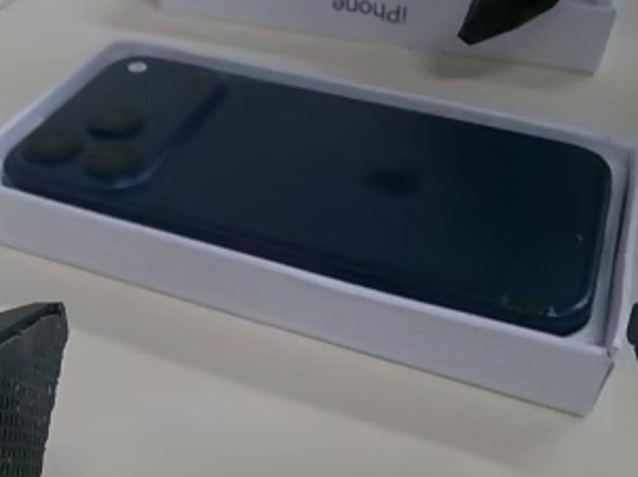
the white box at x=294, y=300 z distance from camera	20 cm
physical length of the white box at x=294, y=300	18 cm
